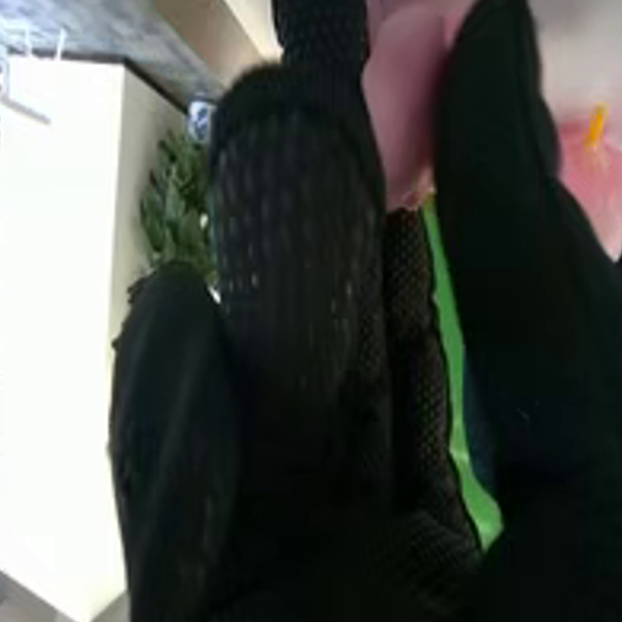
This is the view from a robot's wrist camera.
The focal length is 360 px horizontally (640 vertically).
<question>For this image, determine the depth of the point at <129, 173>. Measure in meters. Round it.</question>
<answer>Approximately 2.63 meters</answer>
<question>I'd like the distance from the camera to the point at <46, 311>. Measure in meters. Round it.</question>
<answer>Approximately 2.69 meters</answer>
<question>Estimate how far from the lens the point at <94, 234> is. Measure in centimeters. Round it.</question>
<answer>Approximately 261 centimeters</answer>
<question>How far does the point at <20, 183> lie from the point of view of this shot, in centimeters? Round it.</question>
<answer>Approximately 271 centimeters</answer>
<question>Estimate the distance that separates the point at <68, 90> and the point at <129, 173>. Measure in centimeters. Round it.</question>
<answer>Approximately 55 centimeters</answer>
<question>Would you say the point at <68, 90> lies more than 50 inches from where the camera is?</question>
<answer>Yes</answer>
